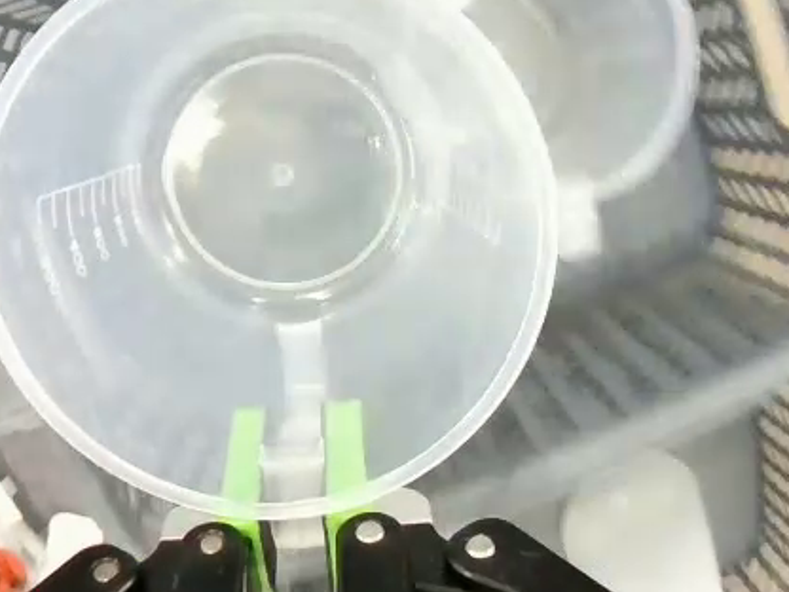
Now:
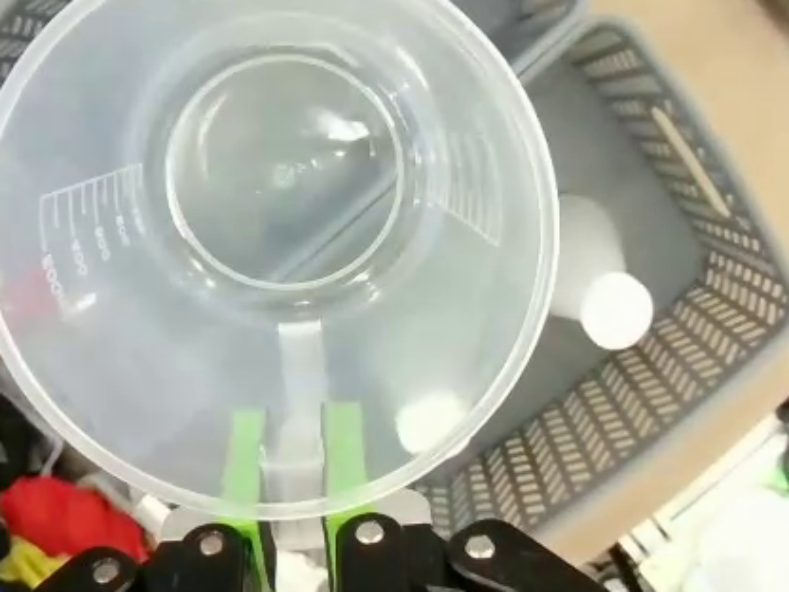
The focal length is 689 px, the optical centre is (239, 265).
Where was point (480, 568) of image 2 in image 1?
on the gripper
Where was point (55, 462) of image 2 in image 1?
out of view
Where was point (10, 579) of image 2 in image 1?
out of view
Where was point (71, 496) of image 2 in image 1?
out of view
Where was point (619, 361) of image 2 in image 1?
out of view
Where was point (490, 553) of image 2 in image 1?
on the gripper
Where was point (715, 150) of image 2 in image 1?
out of view
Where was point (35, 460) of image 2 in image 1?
out of view
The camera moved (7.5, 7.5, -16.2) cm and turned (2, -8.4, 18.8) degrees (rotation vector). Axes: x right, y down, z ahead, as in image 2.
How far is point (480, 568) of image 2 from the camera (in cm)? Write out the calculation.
Same point in image 1: it moves with the camera, so can't triangulate
Depth by eye ≈ 9.3 cm
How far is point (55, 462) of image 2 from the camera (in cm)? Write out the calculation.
Same point in image 1: out of view, so can't triangulate
Depth by eye ≈ 154.2 cm
